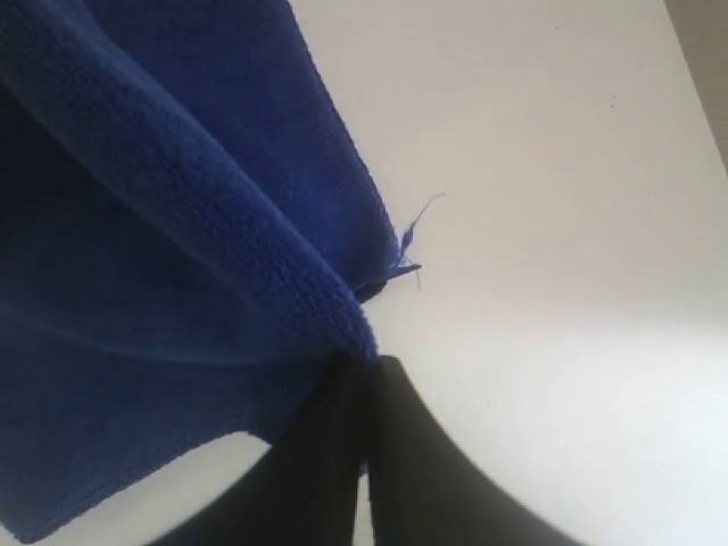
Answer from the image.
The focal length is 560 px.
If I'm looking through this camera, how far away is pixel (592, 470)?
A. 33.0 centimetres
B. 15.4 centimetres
A
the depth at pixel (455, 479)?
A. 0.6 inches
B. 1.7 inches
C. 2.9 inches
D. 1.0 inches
C
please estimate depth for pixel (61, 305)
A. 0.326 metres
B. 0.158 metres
B
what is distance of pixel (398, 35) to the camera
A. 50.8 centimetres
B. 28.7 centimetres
B
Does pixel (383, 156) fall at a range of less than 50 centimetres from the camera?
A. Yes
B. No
A
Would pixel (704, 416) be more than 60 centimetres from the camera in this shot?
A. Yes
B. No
B
